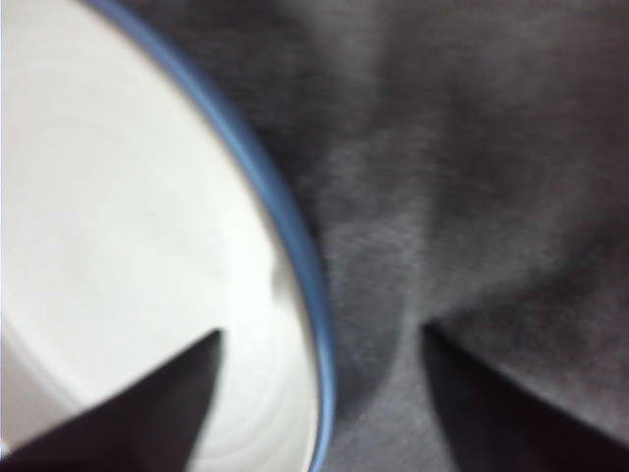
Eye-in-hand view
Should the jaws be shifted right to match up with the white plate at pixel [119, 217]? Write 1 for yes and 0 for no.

0

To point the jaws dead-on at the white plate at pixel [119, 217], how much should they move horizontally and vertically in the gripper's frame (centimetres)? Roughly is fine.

Left 7 cm, then up 2 cm.

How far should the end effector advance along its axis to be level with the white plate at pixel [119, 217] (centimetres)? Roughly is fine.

About 4 cm.

